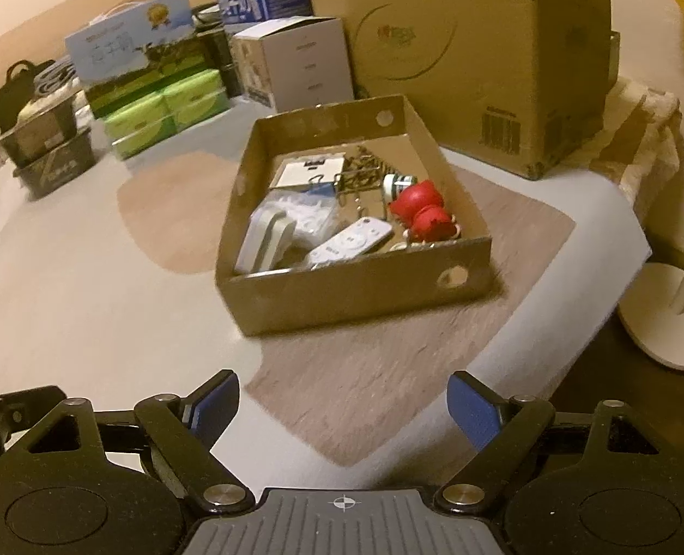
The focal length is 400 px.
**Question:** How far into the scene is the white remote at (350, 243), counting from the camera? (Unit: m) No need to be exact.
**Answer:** Roughly 0.38 metres from the viewpoint.

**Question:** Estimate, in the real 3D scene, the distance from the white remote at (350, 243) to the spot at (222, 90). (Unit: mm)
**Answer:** About 590 millimetres apart.

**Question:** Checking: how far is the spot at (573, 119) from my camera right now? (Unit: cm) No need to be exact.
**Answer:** Close to 44 centimetres.

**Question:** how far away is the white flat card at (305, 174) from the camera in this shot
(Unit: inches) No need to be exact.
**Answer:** Roughly 20 inches from the viewpoint.

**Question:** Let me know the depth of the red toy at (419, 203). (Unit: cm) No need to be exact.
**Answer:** It's about 38 centimetres away.

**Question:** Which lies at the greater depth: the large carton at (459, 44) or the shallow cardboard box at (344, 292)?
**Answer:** Probably the large carton.

